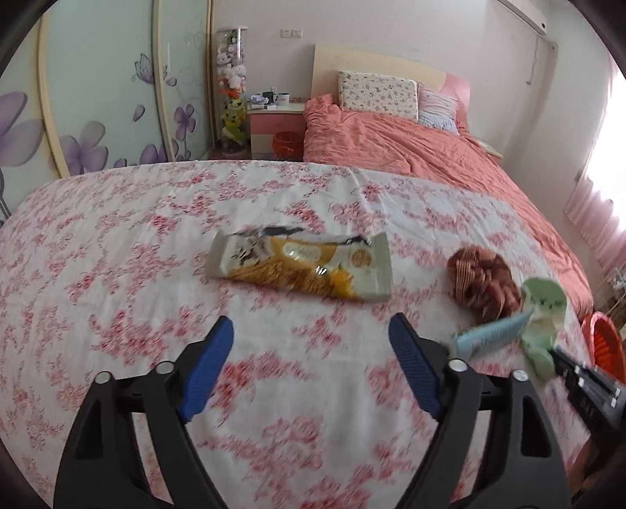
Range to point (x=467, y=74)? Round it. 147 cm
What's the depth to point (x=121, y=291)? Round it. 16 cm
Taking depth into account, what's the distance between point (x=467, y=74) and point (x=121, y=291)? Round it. 278 cm
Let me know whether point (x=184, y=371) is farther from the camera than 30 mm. yes
